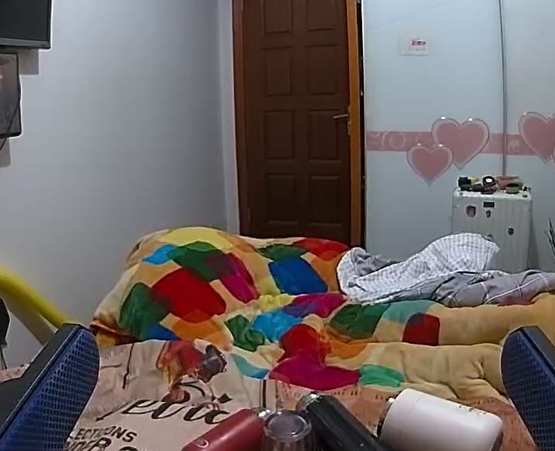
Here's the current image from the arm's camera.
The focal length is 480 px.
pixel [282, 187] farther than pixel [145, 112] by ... 0.8 metres
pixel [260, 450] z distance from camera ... 0.5 metres
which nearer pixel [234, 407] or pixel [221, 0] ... Pixel [234, 407]
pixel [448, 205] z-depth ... 2.3 metres
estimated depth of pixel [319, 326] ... 1.1 metres
